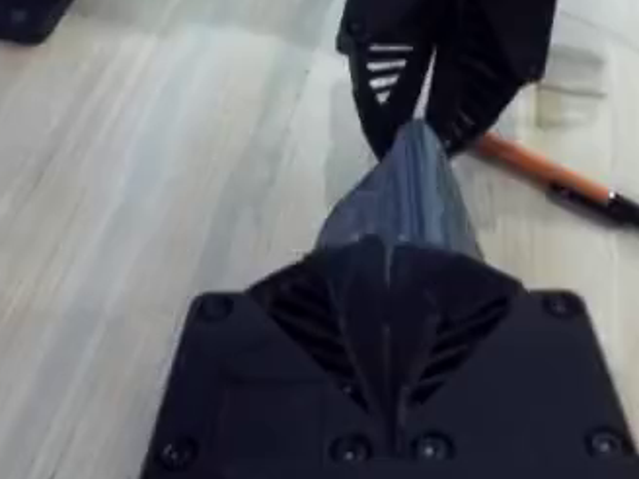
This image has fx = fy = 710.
Seen from the camera, of the spot at pixel (x=591, y=127) and the spot at pixel (x=150, y=281) the further one is the spot at pixel (x=591, y=127).
Seen from the camera, of the spot at pixel (x=488, y=43) and the spot at pixel (x=225, y=76) the further one is the spot at pixel (x=225, y=76).
Seen from the camera, of the spot at pixel (x=76, y=441) and the spot at pixel (x=630, y=0) the further one is the spot at pixel (x=630, y=0).
The spot at pixel (x=571, y=47) and the spot at pixel (x=591, y=127) sit about 2.8 inches from each other.
Looking through the camera, the spot at pixel (x=571, y=47) is about 17.7 inches away.
